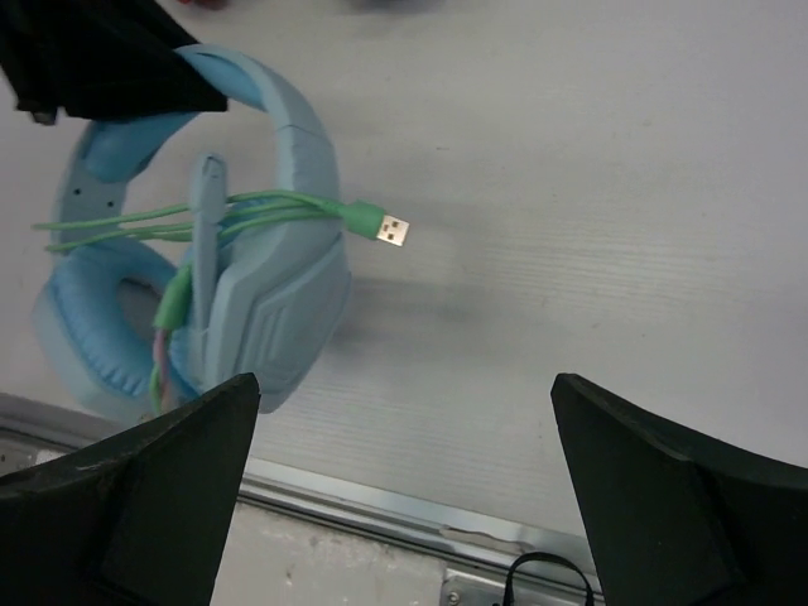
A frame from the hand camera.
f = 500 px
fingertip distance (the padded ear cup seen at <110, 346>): 18.5 cm
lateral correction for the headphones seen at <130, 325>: 15.2 cm left
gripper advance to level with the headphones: 9.3 cm
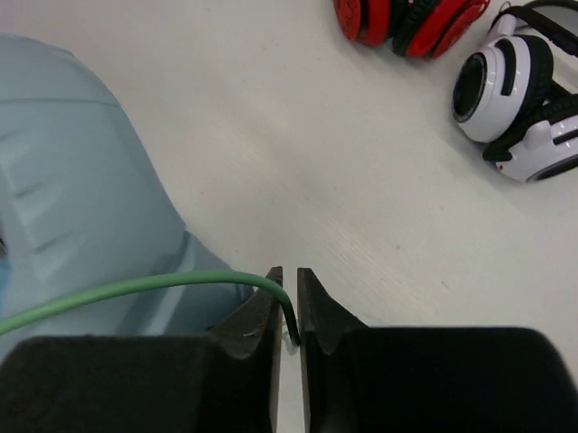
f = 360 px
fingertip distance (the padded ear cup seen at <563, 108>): 29.7 cm
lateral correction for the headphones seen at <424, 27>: 13.1 cm right
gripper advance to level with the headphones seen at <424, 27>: 28.0 cm
